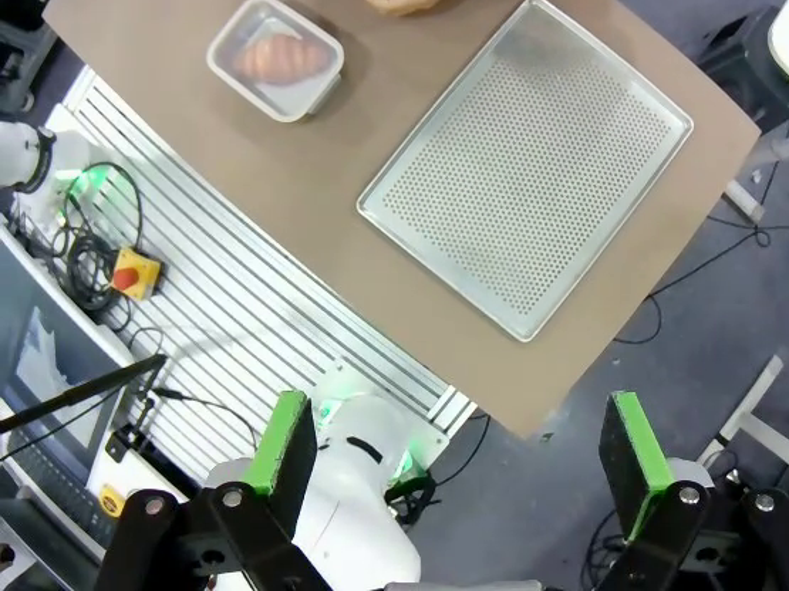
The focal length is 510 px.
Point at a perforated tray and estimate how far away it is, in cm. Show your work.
Position in the image: (526, 164)
Opposite edges: (441, 96), (614, 234)
Span in the image = sqrt((614 - 441)**2 + (234 - 96)**2) = 221 px
True span ~ 30.8 cm
Distance = focal length * true span / span in the image = 510 * 30.8 / 221 = 71.1 cm
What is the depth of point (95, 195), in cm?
85.0
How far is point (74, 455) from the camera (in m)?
0.831
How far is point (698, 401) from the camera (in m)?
1.609
